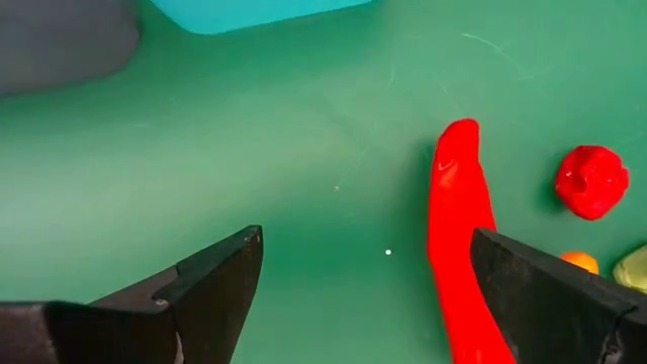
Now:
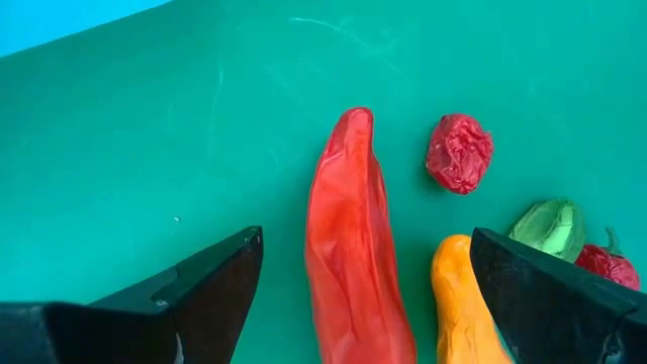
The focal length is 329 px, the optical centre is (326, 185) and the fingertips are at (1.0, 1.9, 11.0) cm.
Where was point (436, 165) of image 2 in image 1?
[565, 189]
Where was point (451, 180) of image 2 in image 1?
[580, 205]
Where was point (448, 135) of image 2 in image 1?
[583, 165]
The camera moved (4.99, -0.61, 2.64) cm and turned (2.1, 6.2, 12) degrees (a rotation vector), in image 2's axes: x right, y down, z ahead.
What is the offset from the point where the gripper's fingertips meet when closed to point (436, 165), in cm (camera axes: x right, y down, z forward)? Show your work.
Same point in image 1: (565, 189)
Lens distortion: small
Corrected for the turn = (565, 189) rotated by (-2.1, -6.2, -12) degrees = (512, 157)
Disparity in x = 512 - 436 = 76 px
Pixels from centre = 512 - 326 = 186 px
Depth = (focal length * move right - pixels from centre * move ahead) / disparity = (329 * 4.99 - 186 * 2.64) / 76 = (1641.71 - 491.04) / 76 = 1150.67 / 76 = 15.1 cm
Right of the camera = (x - centre x) * depth / focal length = (436 - 326) * 15.1 / 329 = 5.0 cm
Down from the camera = (y - centre y) * depth / focal length = (165 - 185) * 15.1 / 329 = -0.9 cm
Offset = (right, down, depth) - fingertips = (5.0, -0.9, 15.1) - (1.0, 1.9, 11.0) = (4.0, -2.8, 4.1) cm
Would the fingertips close on that exact spot? no
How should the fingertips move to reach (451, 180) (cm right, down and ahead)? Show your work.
Same point in image 1: (580, 205)
Lens distortion: small
Corrected for the turn = (580, 205) rotated by (-2.1, -6.2, -12) degrees = (528, 169)
Disparity in x = 528 - 451 = 77 px
Pixels from centre = 528 - 326 = 202 px
Depth = (focal length * move right - pixels from centre * move ahead) / disparity = (329 * 4.99 - 202 * 2.64) / 77 = (1641.71 - 533.28) / 77 = 1108.43 / 77 = 14.4 cm
Right of the camera = (x - centre x) * depth / focal length = (451 - 326) * 14.4 / 329 = 5.5 cm
Down from the camera = (y - centre y) * depth / focal length = (180 - 185) * 14.4 / 329 = -0.2 cm
Offset = (right, down, depth) - fingertips = (5.5, -0.2, 14.4) - (1.0, 1.9, 11.0) = (4.5, -2.1, 3.4) cm
Would the fingertips close on that exact spot? no
